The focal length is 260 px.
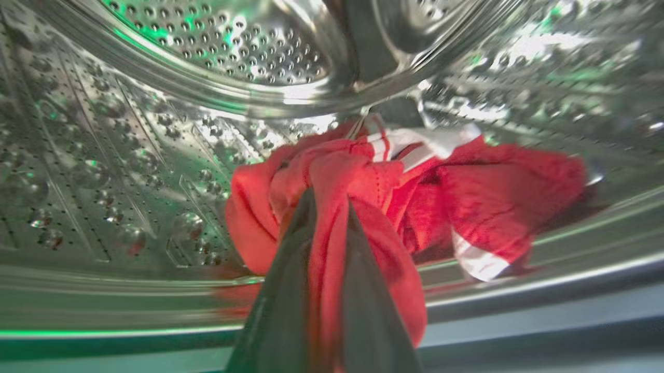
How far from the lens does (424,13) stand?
301 mm

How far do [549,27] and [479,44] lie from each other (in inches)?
2.77

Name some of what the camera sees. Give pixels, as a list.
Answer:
- washing machine [156, 130]

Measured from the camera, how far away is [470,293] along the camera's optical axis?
0.142 m

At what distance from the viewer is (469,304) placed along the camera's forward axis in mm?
139

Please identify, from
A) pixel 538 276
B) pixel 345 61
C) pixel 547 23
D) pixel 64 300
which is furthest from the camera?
pixel 345 61

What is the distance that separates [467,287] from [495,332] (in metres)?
0.024

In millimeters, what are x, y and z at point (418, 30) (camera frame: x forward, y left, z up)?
(319, -111, 189)

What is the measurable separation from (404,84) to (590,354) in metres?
0.343

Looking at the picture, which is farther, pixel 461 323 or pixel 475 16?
pixel 475 16

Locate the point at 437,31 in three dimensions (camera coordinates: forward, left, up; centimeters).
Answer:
(31.9, -13.5, 18.9)

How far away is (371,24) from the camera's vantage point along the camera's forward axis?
312mm

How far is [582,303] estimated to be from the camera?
0.374ft

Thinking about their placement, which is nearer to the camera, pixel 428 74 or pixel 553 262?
pixel 553 262

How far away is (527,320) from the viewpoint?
0.125m

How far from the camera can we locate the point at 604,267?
0.371 ft

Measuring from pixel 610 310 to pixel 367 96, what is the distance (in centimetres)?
34.0

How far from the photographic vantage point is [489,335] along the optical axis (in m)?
0.128
